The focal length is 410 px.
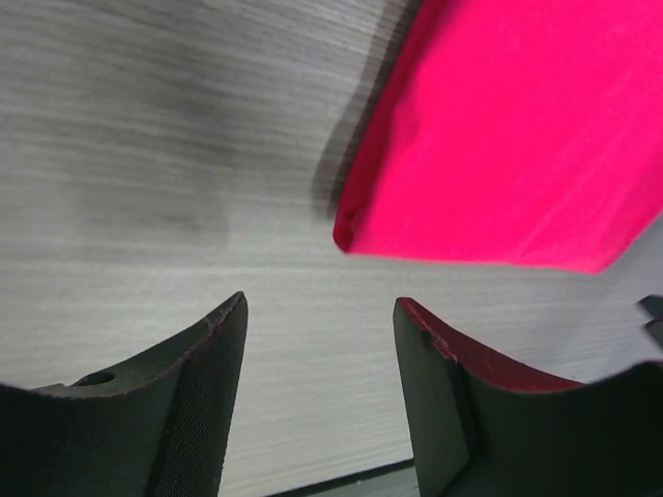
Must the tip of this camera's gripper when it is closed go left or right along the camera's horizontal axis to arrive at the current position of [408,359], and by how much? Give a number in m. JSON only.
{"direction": "right", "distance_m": 0.026}

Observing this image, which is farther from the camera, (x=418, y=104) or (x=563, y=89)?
(x=563, y=89)

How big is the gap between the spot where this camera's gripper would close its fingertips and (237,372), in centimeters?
4.0

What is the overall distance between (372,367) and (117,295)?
16.5cm

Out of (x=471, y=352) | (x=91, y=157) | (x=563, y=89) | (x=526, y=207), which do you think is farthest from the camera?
(x=526, y=207)

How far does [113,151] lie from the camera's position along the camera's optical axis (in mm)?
130

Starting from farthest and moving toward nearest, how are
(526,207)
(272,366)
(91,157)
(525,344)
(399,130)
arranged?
(525,344) > (272,366) > (526,207) > (399,130) > (91,157)

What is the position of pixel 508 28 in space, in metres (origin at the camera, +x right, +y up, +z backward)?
(0.064, 0.082, -0.148)

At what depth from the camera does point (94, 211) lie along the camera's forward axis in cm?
13.9

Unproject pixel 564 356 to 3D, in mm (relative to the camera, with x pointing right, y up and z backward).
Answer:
(226, -103, -394)

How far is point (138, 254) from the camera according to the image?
0.155 m

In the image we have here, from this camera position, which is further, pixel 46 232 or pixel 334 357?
pixel 334 357

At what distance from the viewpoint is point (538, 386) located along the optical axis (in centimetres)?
6.3

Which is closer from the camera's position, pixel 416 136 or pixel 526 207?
pixel 416 136

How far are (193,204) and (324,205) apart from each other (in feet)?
0.178

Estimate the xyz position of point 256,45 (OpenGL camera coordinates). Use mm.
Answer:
(-24, 65, -128)

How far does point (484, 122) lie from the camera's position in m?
0.166

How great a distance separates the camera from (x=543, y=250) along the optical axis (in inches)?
8.89

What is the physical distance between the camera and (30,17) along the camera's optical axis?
0.104 metres

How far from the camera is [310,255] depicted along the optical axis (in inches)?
7.44

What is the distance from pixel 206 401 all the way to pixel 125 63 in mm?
98

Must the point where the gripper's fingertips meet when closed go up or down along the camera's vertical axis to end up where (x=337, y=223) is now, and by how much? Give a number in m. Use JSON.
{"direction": "up", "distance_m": 0.030}

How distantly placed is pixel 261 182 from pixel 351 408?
19.6 centimetres

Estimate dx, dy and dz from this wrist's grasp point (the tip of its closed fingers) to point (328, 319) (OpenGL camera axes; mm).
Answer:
(1, -19, -73)

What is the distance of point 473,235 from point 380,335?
0.290 feet

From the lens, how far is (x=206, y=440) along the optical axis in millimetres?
94

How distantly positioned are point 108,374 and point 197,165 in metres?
0.087
